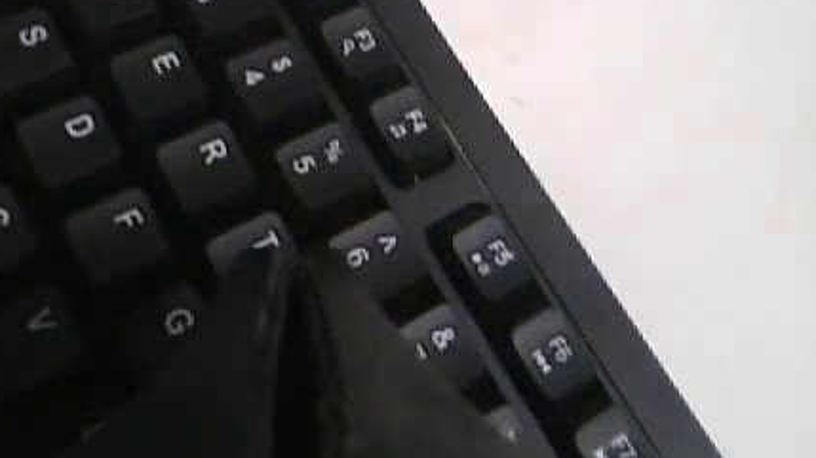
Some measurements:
Taken left-right from the claw, the keyboard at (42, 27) is located 0.042 metres left.
Along the gripper's pointing direction, the keyboard lies ahead of the fingertips by 0.059 metres.
According to the wrist camera, the keyboard sits relative to the claw's center line at 0.028 metres up.
